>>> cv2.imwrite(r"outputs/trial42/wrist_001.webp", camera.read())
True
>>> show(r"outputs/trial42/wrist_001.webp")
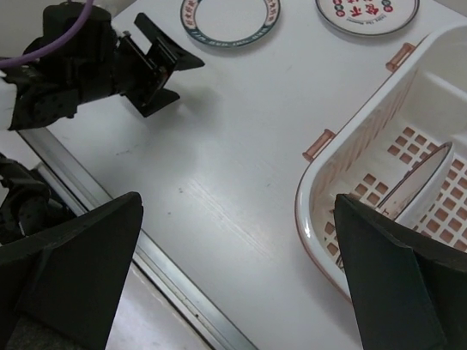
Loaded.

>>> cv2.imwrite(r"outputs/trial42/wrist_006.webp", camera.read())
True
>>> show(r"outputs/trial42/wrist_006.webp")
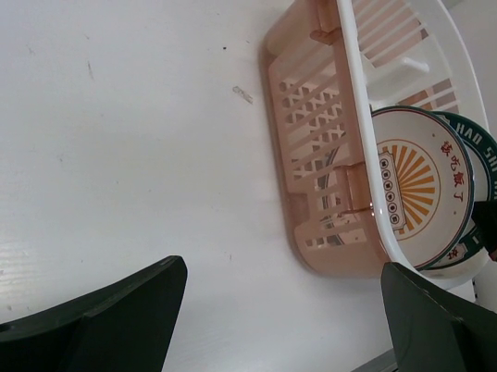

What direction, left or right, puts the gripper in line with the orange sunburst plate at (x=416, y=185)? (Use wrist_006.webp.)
right

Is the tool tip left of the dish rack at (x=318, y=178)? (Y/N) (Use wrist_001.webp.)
Y

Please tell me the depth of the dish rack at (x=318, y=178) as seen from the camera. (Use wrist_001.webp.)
approx. 15.2 inches

